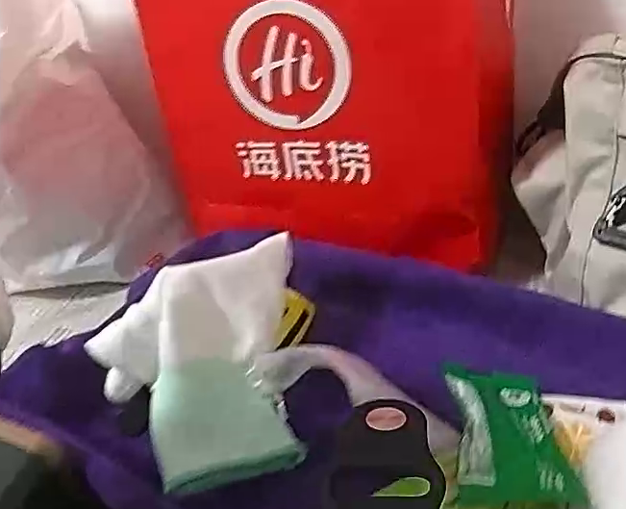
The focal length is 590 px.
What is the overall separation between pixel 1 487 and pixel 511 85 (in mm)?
383

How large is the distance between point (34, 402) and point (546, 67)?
0.409 m

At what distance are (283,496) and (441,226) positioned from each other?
192mm

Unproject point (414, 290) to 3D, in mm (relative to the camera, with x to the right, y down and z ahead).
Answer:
(62, 21, 358)

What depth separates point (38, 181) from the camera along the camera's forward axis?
39.9 cm

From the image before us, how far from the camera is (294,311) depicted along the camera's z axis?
1.174 ft

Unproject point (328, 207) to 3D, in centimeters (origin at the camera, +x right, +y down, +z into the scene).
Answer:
(1.0, -3.1, 39.2)

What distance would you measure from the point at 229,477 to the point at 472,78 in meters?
0.244

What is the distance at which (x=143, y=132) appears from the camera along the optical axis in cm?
50.2

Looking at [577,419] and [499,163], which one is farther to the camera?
[499,163]

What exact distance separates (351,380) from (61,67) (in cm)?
31.9

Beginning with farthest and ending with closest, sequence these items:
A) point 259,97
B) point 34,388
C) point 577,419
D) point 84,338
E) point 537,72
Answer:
point 537,72 > point 259,97 > point 84,338 > point 34,388 > point 577,419

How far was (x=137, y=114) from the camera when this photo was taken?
1.753 ft

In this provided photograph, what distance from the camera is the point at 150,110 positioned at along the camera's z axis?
20.70 inches

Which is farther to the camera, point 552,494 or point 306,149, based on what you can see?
point 306,149

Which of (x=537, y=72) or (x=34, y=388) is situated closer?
(x=34, y=388)

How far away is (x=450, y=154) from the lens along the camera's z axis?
33.7 cm

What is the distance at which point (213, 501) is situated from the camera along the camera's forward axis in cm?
26.4

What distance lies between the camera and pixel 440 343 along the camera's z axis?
1.113 ft

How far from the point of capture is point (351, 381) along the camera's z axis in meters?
0.306

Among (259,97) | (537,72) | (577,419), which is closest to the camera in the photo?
(577,419)

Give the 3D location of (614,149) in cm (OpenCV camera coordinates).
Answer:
(16.9, -6.7, 30.6)

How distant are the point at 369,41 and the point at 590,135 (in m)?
0.137
